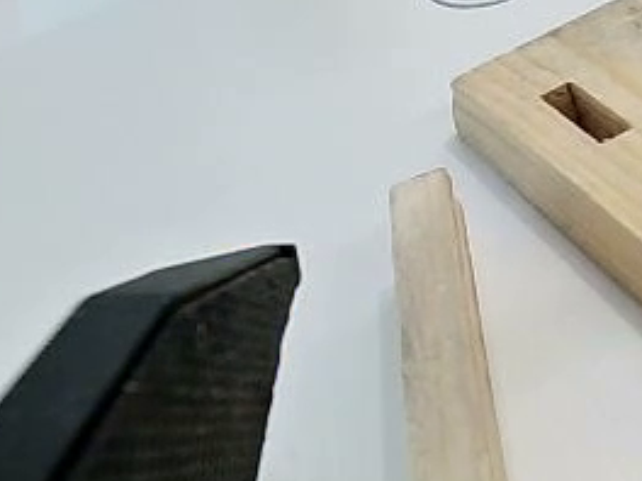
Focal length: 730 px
Quick one: depth of the point at (565, 326) (inches)? Number only.
Answer:
8.0
From where this photo was taken, how far away is the point at (105, 120) (inches)? Number only.
Answer:
14.7
Where along the depth axis is the point at (558, 474), counting from the camera (inches)? Number only.
Answer:
7.0
